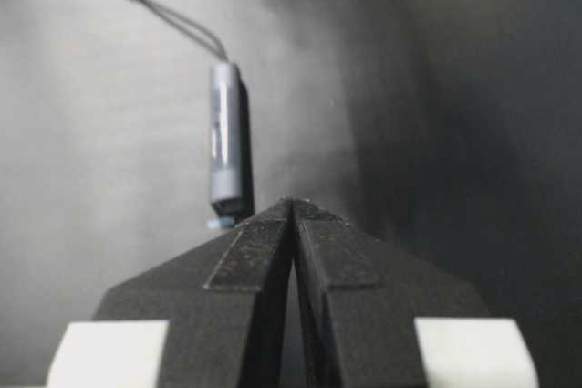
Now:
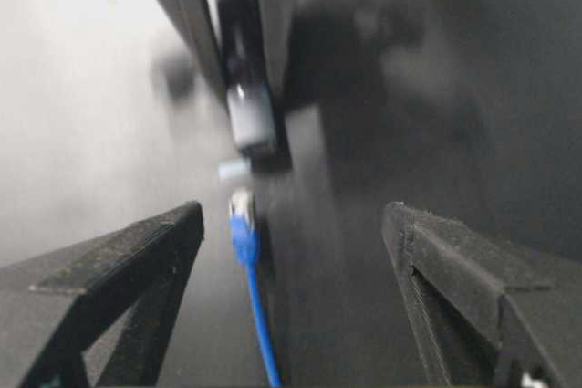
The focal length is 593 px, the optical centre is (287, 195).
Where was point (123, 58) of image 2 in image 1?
[135, 135]
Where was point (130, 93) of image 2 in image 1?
[139, 161]
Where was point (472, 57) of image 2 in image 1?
[409, 146]
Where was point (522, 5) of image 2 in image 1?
[448, 111]
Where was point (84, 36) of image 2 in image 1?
[104, 116]
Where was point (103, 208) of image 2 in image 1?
[109, 247]
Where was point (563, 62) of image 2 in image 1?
[478, 153]
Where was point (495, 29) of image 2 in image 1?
[428, 127]
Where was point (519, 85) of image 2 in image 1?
[444, 168]
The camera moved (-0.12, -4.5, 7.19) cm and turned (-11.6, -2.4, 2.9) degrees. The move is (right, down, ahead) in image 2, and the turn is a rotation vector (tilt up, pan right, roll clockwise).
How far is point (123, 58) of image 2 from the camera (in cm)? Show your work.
Same point in image 1: (135, 135)
Lens distortion: small
With the camera's turn undone = (135, 135) rotated by (11.6, 2.4, -2.9) degrees = (150, 18)
Parallax in y = 18 - 58 = -40 px
Pixels from centre = 18 - 195 = -177 px
Depth = (focal length * move down - pixels from centre * move ahead) / parallax = (593 * (-4.5) - (-177) * 7.19) / (-40) = (-2668.5 - (-1272.63)) / (-40) = -1395.87 / (-40) = 34.9 cm
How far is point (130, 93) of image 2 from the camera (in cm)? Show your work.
Same point in image 1: (139, 161)
Lens distortion: small
With the camera's turn undone = (139, 161) rotated by (11.6, 2.4, -2.9) degrees = (156, 46)
Parallax in y = 46 - 93 = -47 px
Pixels from centre = 46 - 195 = -149 px
Depth = (focal length * move down - pixels from centre * move ahead) / parallax = (593 * (-4.5) - (-149) * 7.19) / (-47) = (-2668.5 - (-1071.31)) / (-47) = -1597.19 / (-47) = 34.0 cm
